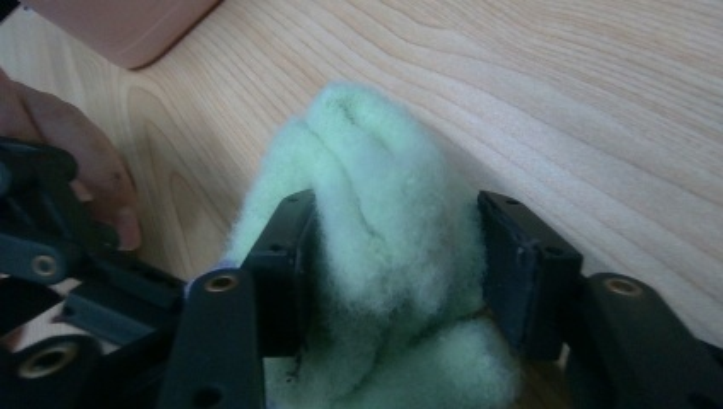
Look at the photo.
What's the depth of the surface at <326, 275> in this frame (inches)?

3.2 inches

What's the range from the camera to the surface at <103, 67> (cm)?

24.7 centimeters

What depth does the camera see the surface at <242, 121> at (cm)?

17.2 centimeters

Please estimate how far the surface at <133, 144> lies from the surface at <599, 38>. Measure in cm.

21.7 centimeters

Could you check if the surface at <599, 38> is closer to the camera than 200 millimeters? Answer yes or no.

Yes

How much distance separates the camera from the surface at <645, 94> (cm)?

10.9 centimeters

